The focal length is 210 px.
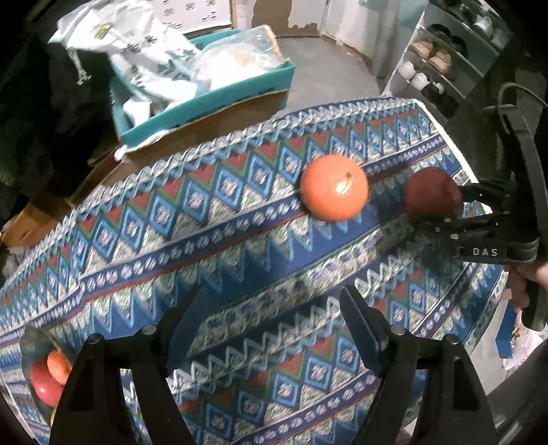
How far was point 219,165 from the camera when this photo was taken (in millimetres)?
204

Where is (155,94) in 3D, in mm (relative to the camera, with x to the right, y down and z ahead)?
(-215, -251, 282)

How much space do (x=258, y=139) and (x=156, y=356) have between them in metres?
0.21

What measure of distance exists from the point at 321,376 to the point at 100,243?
0.26 metres

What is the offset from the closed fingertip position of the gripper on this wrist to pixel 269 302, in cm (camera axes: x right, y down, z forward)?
(-0.2, 3.1, 5.6)

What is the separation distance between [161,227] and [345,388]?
24.5cm

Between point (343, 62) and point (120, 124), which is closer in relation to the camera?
point (120, 124)

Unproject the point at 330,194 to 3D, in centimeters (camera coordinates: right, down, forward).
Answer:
(5.0, -3.1, 17.6)

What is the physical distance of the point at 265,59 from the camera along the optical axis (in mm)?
305

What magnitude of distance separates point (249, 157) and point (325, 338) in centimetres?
19.7

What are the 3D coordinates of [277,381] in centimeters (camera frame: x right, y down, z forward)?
(0.5, 14.0, 16.0)

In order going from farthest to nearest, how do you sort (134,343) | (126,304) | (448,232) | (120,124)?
1. (120,124)
2. (126,304)
3. (448,232)
4. (134,343)

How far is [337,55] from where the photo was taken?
40.01 inches

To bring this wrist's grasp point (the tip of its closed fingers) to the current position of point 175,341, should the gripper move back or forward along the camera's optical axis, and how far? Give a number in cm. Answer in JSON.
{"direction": "back", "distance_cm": 5.9}

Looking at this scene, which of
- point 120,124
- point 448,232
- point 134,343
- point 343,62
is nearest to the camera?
point 134,343

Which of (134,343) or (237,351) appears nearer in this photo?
(134,343)

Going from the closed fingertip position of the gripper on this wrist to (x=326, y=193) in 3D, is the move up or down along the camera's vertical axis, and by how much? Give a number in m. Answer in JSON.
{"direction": "up", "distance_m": 0.067}

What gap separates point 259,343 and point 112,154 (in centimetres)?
65.7

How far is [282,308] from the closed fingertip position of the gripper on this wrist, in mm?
68

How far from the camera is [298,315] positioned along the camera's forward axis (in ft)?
0.61

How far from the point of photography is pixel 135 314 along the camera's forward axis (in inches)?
6.00

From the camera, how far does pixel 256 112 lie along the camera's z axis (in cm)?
38.4

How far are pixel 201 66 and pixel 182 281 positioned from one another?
37.1cm

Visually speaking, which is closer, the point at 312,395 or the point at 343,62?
the point at 312,395

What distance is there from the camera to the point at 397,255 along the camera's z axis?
216mm

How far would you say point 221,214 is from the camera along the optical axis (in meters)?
0.20

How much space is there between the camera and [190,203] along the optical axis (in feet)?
0.65
